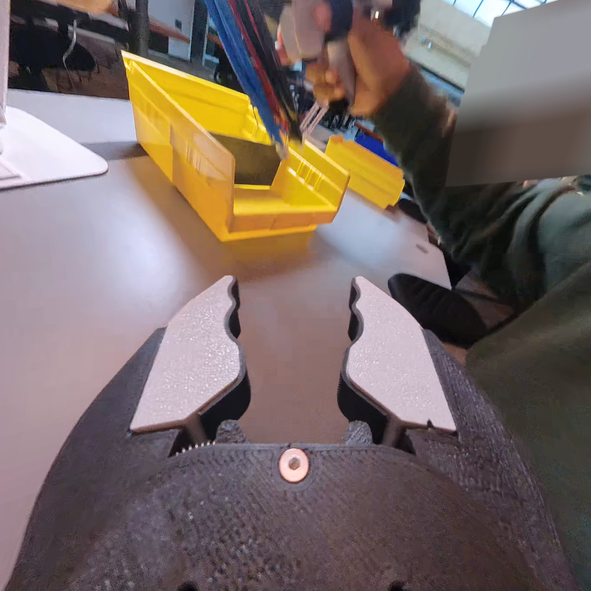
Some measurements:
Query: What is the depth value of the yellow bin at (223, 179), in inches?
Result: about 10.2 inches
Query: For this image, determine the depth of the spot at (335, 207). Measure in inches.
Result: about 15.9 inches
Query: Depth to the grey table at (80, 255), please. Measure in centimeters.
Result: about 21.7 centimeters
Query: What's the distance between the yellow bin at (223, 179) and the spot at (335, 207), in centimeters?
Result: about 20.3 centimeters
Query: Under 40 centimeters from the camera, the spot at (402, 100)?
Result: yes
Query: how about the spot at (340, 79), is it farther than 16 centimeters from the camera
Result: yes
